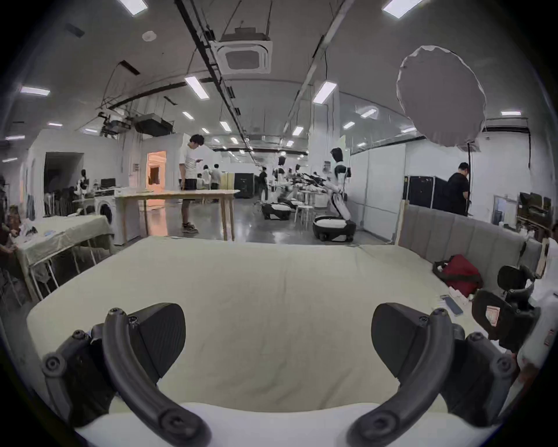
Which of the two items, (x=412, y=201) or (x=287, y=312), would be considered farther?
(x=412, y=201)

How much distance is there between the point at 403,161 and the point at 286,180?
2620 mm

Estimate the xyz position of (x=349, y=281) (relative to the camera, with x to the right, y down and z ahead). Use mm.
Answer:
(309, 251, 657)

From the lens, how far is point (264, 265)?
30.87 inches

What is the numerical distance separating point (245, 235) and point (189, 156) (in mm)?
1663

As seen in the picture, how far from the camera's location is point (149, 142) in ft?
17.213

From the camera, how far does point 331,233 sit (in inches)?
98.91

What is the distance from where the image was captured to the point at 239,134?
7.240 m

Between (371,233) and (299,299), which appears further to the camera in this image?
(371,233)

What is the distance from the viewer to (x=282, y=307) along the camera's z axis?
0.495m

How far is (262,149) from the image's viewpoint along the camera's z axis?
737.5 centimetres

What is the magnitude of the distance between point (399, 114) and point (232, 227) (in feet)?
28.405

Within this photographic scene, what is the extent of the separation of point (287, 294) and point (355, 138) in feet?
28.886

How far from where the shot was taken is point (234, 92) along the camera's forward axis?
17.755ft

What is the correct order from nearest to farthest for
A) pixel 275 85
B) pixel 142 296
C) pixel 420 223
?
pixel 142 296 → pixel 420 223 → pixel 275 85

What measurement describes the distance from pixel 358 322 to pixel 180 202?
7.166 m

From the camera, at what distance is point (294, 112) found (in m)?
6.013

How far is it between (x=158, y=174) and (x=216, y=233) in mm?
5529

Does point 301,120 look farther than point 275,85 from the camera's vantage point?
Yes

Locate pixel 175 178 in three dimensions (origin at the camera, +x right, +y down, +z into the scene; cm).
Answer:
(-430.6, -188.4, 581.6)

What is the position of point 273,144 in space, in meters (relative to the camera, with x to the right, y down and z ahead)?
(-0.311, -4.005, 7.717)

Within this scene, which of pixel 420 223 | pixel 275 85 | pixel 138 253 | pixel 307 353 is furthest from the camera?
pixel 275 85

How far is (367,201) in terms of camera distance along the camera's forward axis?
3167 millimetres
